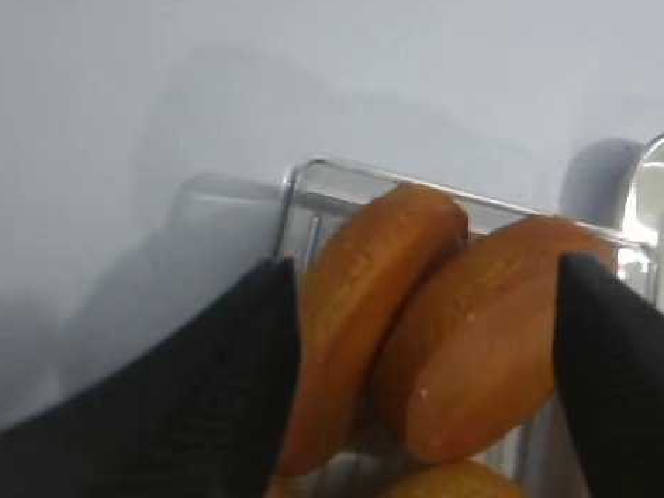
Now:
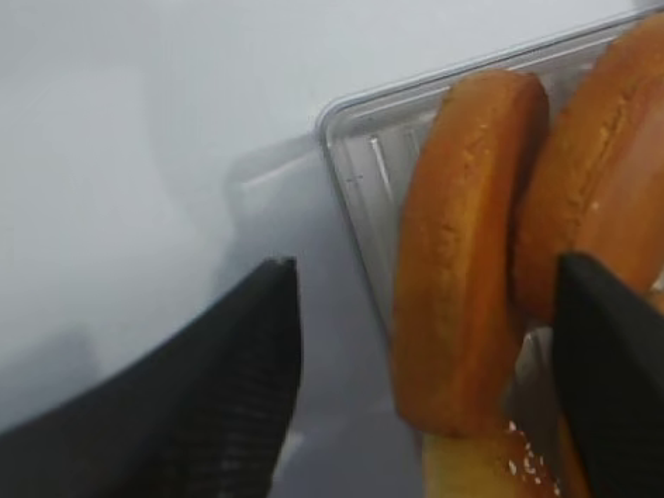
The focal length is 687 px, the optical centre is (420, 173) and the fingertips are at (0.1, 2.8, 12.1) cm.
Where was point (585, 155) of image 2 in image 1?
[481, 274]
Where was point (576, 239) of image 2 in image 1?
[446, 336]
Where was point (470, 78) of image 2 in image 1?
[422, 183]
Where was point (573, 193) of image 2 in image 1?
[459, 296]
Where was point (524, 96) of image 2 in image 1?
[454, 216]
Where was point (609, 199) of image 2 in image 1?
[486, 318]
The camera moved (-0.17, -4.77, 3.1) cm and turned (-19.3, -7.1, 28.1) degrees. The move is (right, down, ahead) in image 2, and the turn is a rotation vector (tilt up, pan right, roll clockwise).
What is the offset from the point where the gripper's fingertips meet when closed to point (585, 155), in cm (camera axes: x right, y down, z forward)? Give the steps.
Match in image 1: (481, 274)
Lens distortion: small
With the camera's turn undone = (481, 274) rotated by (19.3, 7.1, -28.1) degrees = (552, -15)
Parallax in y = -15 - 155 = -170 px
Pixels from centre = -15 - 173 = -188 px
Depth = (focal length * move down - pixels from centre * move ahead) / parallax = (687 * (-4.77) - (-188) * 3.1) / (-170) = (-3276.99 - (-582.8)) / (-170) = -2694.19 / (-170) = 15.8 cm
Right of the camera = (x - centre x) * depth / focal length = (585 - 420) * 15.8 / 687 = 3.8 cm
Down from the camera = (y - centre y) * depth / focal length = (155 - 173) * 15.8 / 687 = -0.4 cm
From the fingertips = (right, down, depth) - fingertips = (3.8, -0.4, 15.8) - (0.1, 2.8, 12.1) = (3.7, -3.2, 3.7) cm
Would closing now pinch that exact spot? no
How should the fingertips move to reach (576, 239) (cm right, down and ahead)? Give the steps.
Match in image 1: (446, 336)
Lens distortion: small
With the camera's turn undone = (446, 336) rotated by (19.3, 7.1, -28.1) degrees = (546, 59)
Parallax in y = 59 - 239 = -180 px
Pixels from centre = 59 - 173 = -114 px
Depth = (focal length * move down - pixels from centre * move ahead) / parallax = (687 * (-4.77) - (-114) * 3.1) / (-180) = (-3276.99 - (-353.4)) / (-180) = -2923.59 / (-180) = 16.2 cm
Right of the camera = (x - centre x) * depth / focal length = (576 - 420) * 16.2 / 687 = 3.7 cm
Down from the camera = (y - centre y) * depth / focal length = (239 - 173) * 16.2 / 687 = 1.6 cm
From the fingertips = (right, down, depth) - fingertips = (3.7, 1.6, 16.2) - (0.1, 2.8, 12.1) = (3.6, -1.2, 4.1) cm
Would closing now pinch that exact spot? no
